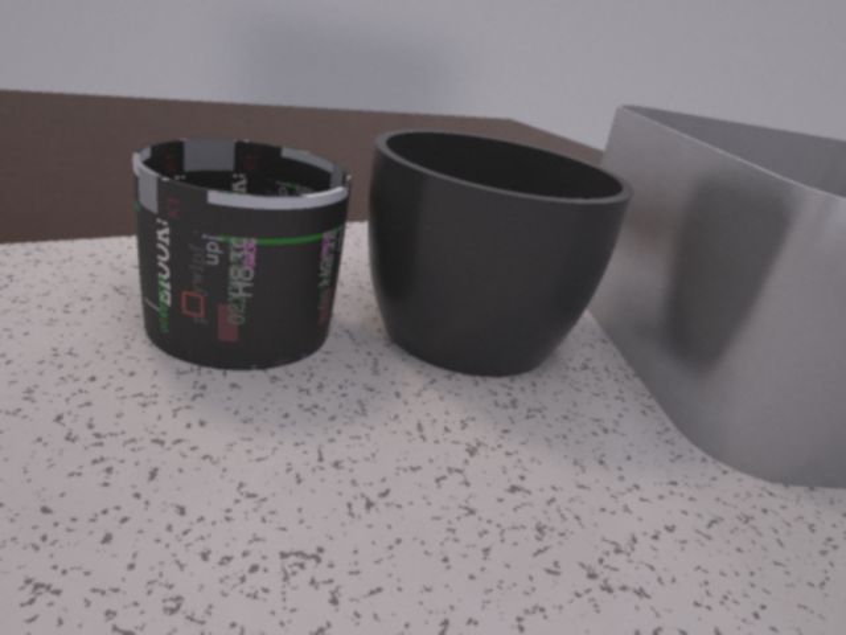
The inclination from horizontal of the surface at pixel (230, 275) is 89°.
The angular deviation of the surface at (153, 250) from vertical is 1°.
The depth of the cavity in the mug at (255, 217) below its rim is 7.3 cm.
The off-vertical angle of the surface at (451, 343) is 19°.
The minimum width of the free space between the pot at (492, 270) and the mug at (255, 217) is 1.0 cm.
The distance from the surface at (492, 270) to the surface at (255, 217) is 9.8 cm.
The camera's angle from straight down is 64°.
